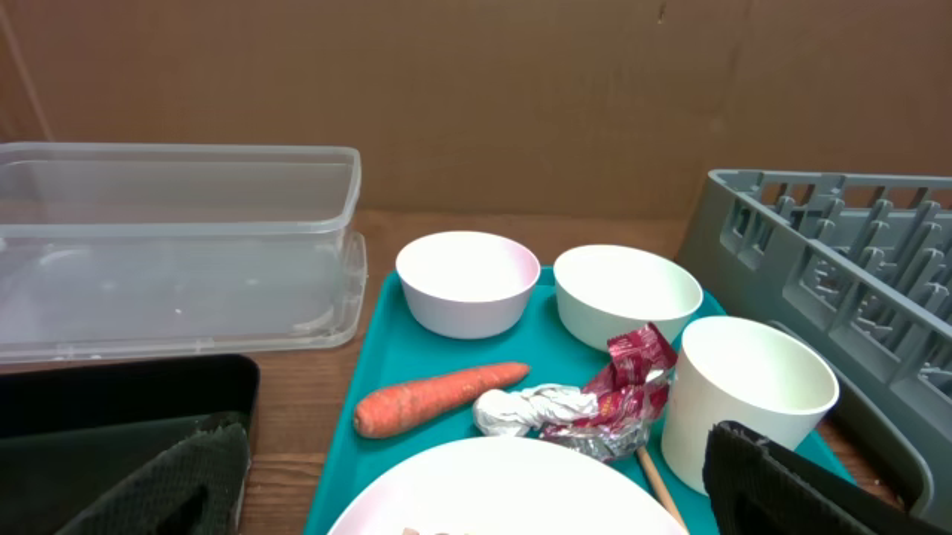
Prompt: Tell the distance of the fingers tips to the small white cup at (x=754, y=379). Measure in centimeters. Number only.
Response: 25.3

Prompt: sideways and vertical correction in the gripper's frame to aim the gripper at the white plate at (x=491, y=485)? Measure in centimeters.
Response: right by 0.8, then down by 15.0

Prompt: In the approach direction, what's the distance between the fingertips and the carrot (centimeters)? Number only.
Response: 15.6

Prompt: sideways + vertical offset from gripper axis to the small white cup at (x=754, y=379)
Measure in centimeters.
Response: right by 16.5, then down by 11.2

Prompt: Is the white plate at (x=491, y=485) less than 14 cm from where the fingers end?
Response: No.

